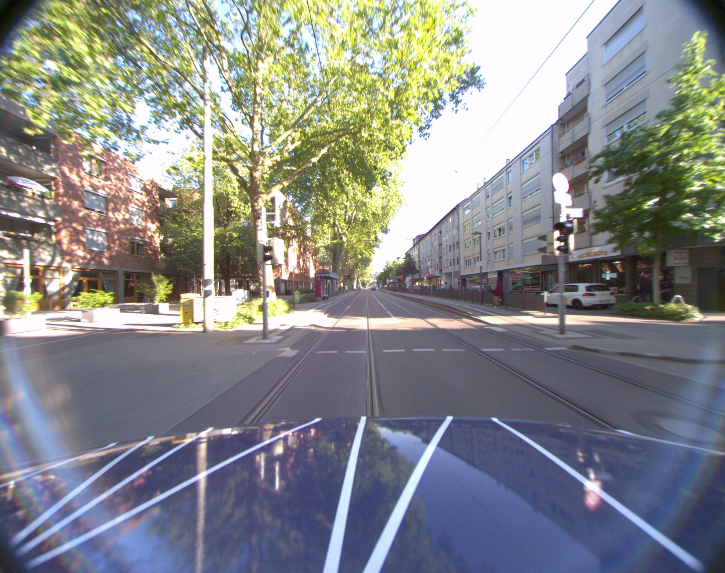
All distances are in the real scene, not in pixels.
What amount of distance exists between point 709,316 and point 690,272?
3.20m

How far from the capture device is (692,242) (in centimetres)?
1123

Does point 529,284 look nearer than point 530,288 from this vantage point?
No

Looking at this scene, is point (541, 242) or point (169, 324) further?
point (169, 324)

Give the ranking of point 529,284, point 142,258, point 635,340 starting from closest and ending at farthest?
point 635,340 < point 142,258 < point 529,284

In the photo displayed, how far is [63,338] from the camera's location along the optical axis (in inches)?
367

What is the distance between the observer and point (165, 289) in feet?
53.5

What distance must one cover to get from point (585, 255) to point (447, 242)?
3509 cm

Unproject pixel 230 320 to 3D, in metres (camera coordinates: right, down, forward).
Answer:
(-5.39, 1.25, 10.31)

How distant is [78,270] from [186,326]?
57.4ft

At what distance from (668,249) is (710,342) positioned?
7.91m

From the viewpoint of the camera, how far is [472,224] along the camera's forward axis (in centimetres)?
3833

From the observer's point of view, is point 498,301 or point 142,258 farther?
point 142,258

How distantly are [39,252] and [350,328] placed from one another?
22.5 meters

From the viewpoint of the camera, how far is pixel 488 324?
390 inches

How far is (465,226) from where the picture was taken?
41766 millimetres

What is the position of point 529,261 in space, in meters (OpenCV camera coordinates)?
(16.50, -2.79, 25.31)

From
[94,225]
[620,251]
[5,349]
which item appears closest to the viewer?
[5,349]

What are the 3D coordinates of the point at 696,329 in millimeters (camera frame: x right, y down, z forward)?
(10991, 1332, 8411)

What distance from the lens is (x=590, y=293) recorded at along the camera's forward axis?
44.3 feet

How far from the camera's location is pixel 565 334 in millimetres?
7249

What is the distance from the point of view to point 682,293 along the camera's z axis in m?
13.0

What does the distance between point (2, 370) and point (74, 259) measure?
64.2 ft
